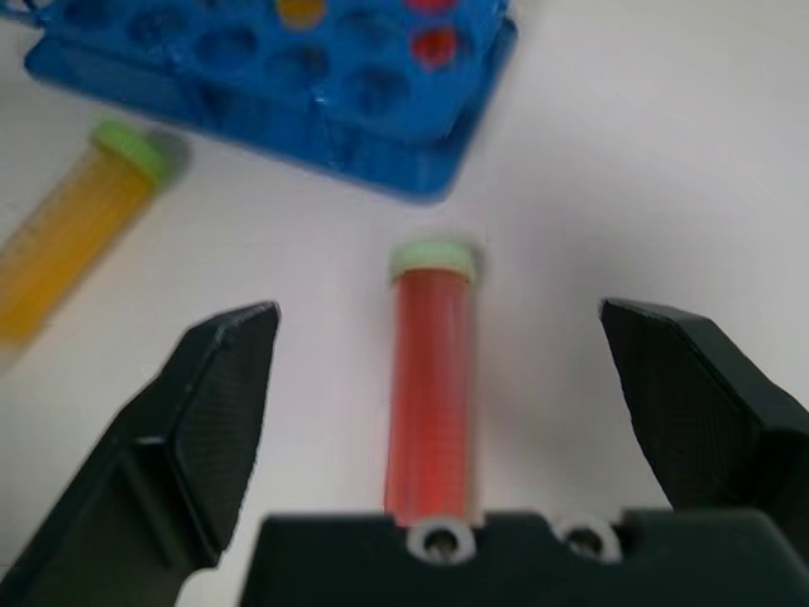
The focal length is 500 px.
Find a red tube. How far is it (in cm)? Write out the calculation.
Location: (430, 373)
Edges: (395, 383), (467, 385)
Size in pixels = sqrt((467 - 395)**2 + (385 - 383)**2) = 72 px
Actual size ~ 2.6 cm
Distance = focal length * actual size / size in pixels = 500 * 2.6 / 72 = 18.1 cm
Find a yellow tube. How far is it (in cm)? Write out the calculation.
Location: (70, 240)
Edges: (38, 206), (98, 259)
Size in pixels = sqrt((98 - 38)**2 + (259 - 206)**2) = 80 px
Actual size ~ 3.3 cm
Distance = focal length * actual size / size in pixels = 500 * 3.3 / 80 = 20.6 cm
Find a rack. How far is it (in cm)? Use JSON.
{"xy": [340, 96], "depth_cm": 20.7}
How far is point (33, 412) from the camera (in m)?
0.19
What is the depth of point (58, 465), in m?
0.19
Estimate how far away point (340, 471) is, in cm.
18.6
